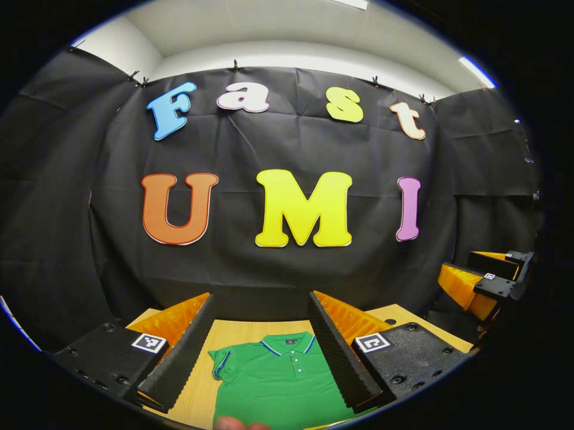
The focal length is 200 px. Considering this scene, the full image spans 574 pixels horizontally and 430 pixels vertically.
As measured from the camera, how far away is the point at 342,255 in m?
0.65

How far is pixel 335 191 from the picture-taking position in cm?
67.7

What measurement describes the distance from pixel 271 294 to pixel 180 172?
59.3 cm

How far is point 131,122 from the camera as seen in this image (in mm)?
549

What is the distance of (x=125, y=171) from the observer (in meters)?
0.54

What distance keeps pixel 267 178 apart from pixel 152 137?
537 mm

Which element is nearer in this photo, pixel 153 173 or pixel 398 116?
pixel 153 173

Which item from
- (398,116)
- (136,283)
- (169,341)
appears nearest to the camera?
(169,341)

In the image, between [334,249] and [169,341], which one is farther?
[334,249]

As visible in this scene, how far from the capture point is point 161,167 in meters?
0.59

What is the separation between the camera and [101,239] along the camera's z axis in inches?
18.87

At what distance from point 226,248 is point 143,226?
1.122 ft

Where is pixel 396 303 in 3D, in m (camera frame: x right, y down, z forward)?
(0.525, 0.457, 0.690)

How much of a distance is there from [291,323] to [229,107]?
992 mm

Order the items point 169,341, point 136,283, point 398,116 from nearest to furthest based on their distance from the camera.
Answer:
point 169,341 → point 136,283 → point 398,116

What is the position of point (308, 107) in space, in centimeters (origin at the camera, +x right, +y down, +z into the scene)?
(10.5, -52.0, 69.6)

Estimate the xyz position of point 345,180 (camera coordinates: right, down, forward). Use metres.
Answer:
(0.222, -0.149, 0.687)

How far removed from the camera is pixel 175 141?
0.60 metres

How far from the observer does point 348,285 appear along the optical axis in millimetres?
649

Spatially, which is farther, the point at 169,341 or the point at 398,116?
the point at 398,116

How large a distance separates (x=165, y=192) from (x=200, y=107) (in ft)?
1.43

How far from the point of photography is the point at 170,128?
603mm

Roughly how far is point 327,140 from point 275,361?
2.866ft
